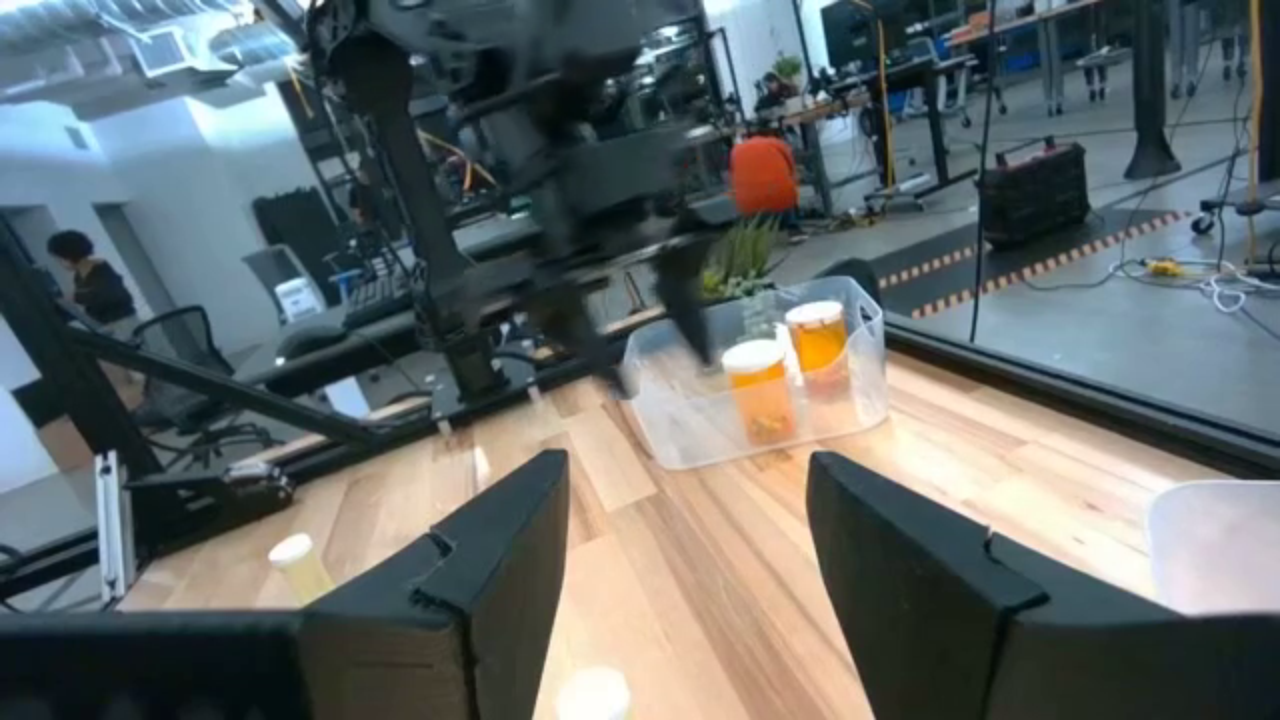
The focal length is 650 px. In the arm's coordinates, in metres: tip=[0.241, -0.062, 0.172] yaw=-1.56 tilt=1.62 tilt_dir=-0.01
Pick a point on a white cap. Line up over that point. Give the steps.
White cap: at (753, 357)
Going straight down, the gripper lands: below the picture
Offset right in the picture ≈ 0.049 m
Offset up in the picture ≈ 0.364 m
Picture right, in the arm's axes = (cos(yaw), sin(yaw)) = (cos(-1.56), sin(-1.56)) = (0.011, -1.000)
Picture up, in the arm's axes = (-sin(yaw), cos(yaw)) = (1.000, 0.011)
Move = offset right × picture right + offset up × picture up = 0.049 × (0.011, -1.000) + 0.364 × (1.000, 0.011) = (0.365, -0.045) m
Target = tip + move = (0.241, -0.062) + (0.365, -0.045) = (0.606, -0.107) m
Distance to move = √(0.365² + (-0.045)²) = 0.368 m
Lined up to begin with (within 0.02 m)? 0.368 ≥ 0.02, so no
